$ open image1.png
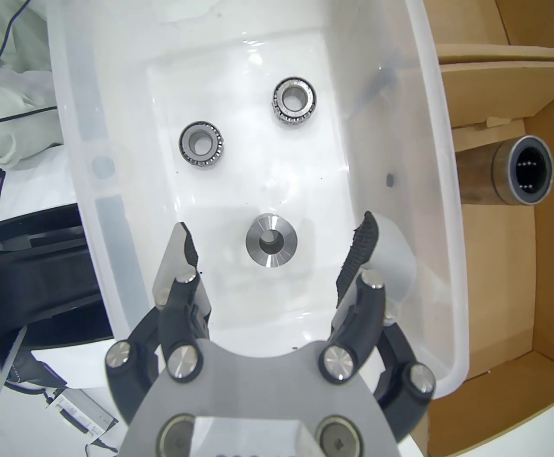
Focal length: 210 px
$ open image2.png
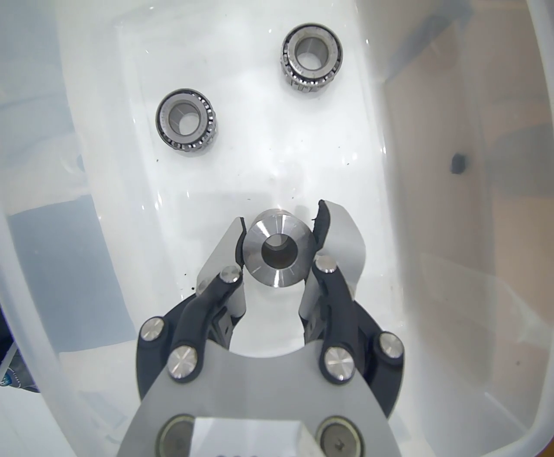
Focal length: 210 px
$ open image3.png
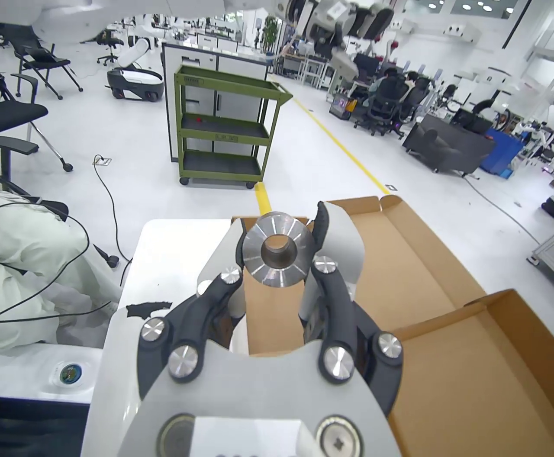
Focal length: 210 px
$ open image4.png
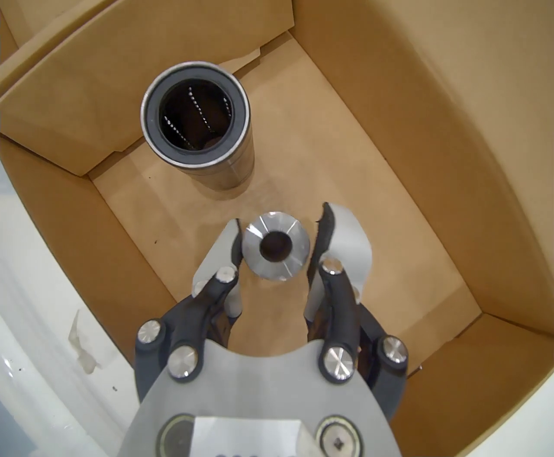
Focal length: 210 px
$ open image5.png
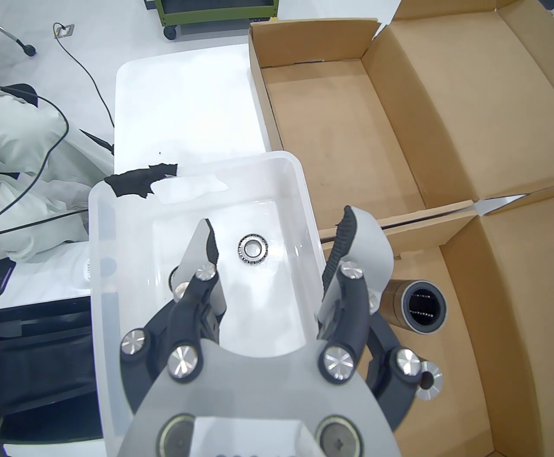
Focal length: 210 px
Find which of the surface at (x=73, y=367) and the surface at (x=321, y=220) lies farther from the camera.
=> the surface at (x=73, y=367)
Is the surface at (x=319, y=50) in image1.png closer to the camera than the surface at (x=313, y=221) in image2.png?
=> no
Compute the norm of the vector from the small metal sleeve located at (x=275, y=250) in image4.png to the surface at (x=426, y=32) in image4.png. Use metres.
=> 0.128 meters
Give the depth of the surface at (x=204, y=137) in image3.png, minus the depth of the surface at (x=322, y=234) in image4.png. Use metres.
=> 1.282 meters
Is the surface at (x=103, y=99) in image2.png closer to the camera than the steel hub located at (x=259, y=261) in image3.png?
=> no
